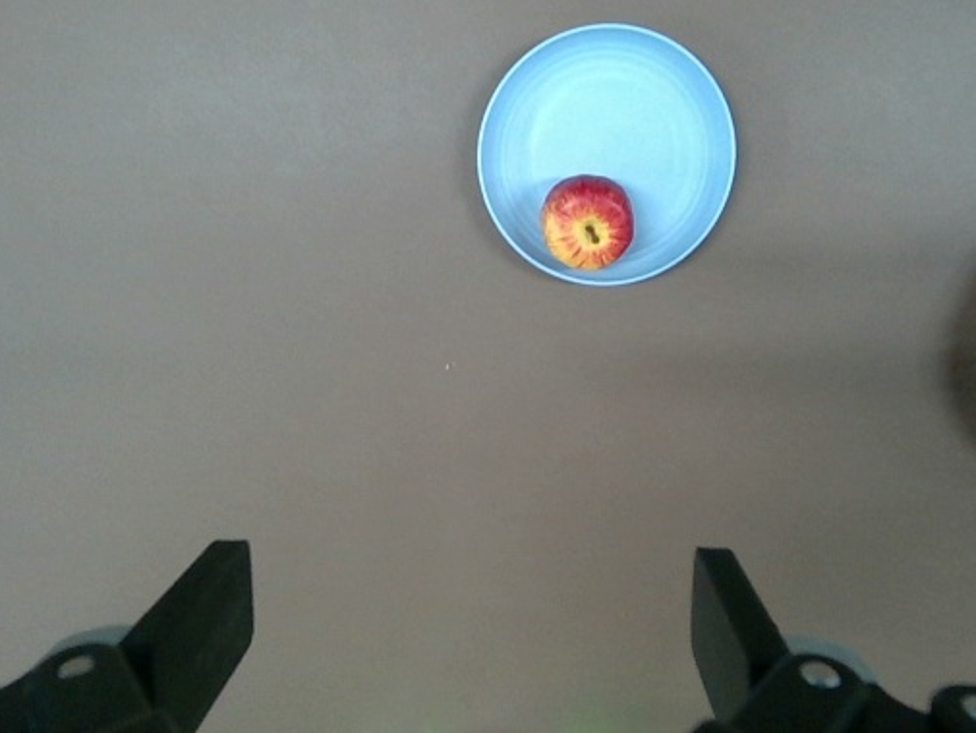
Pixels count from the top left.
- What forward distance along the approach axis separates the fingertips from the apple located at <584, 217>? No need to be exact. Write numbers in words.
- Thirty-nine centimetres
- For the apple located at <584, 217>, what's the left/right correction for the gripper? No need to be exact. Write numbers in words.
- Six centimetres right
